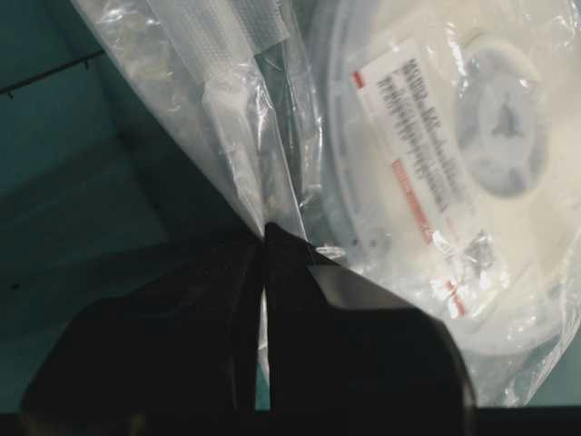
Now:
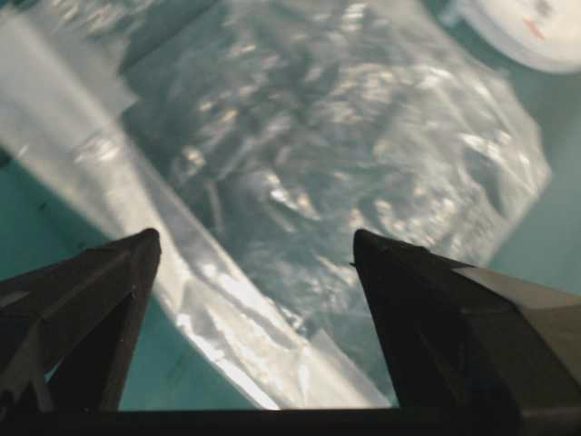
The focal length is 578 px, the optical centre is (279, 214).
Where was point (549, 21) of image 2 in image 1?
out of view
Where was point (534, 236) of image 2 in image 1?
out of view
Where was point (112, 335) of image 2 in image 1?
on the gripper
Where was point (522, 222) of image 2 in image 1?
out of view
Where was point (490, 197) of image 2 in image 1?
out of view
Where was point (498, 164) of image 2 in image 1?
out of view
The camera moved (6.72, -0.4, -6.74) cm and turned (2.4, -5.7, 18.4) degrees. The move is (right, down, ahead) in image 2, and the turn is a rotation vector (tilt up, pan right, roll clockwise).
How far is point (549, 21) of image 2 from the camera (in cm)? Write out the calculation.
In image 1: out of view, so can't triangulate
Depth ≈ 35.6 cm
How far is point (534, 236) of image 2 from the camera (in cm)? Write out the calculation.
In image 1: out of view, so can't triangulate
Depth ≈ 32.4 cm
